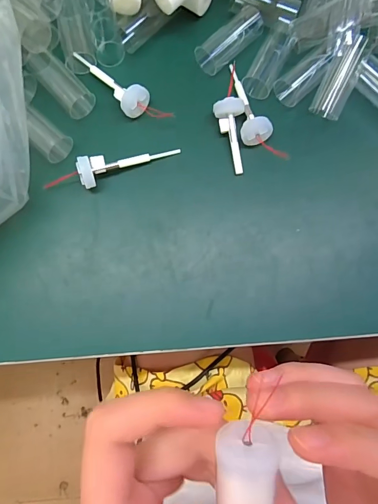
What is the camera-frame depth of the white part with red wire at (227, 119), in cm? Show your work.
Edge pixels: (234, 63), (234, 170)
True size across the line of sight ≈ 7.3 cm
Size in the image = 170 - 63 = 107 px
Focal length ≈ 360 px
Depth = focal length × true size / size in the image = 360 × 7.3 / 107 = 24.6 cm
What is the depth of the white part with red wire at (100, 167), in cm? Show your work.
Edge pixels: (44, 188), (180, 149)
True size across the line of sight ≈ 9.3 cm
Size in the image = √((180 - 44)² + (188 - 149)²) = 141 px
Depth = focal length × true size / size in the image = 360 × 9.3 / 141 = 23.7 cm
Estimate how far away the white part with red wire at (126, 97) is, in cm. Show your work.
Edge pixels: (73, 53), (173, 116)
True size across the line of sight ≈ 8.1 cm
Size in the image = √((173 - 73)² + (116 - 53)²) = 118 px
Depth = focal length × true size / size in the image = 360 × 8.1 / 118 = 24.7 cm
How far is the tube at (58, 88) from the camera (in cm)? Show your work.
Edge pixels: (32, 53), (88, 115)
True size across the line of sight ≈ 5.6 cm
Size in the image = √((88 - 32)² + (115 - 53)²) = 84 px
Depth = focal length × true size / size in the image = 360 × 5.6 / 84 = 24.0 cm
